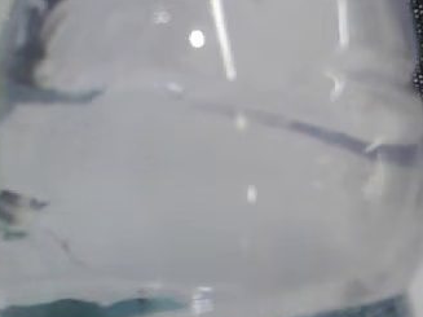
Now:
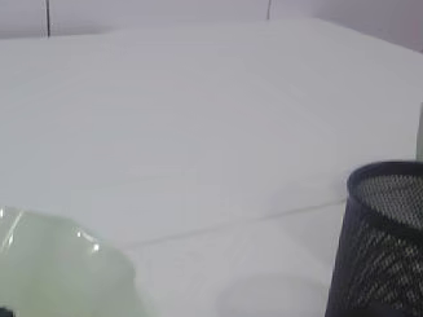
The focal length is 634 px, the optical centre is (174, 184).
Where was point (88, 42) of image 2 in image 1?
out of view
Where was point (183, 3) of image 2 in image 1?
out of view
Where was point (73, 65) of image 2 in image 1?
out of view
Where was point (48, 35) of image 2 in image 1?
out of view
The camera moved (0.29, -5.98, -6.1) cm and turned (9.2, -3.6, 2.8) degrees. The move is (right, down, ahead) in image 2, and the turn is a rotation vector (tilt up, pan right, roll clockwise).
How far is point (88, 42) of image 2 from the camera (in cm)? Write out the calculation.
Same point in image 1: out of view, so can't triangulate
Depth ~ 91.5 cm
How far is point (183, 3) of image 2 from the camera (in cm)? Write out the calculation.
Same point in image 1: out of view, so can't triangulate
Depth ~ 100.3 cm
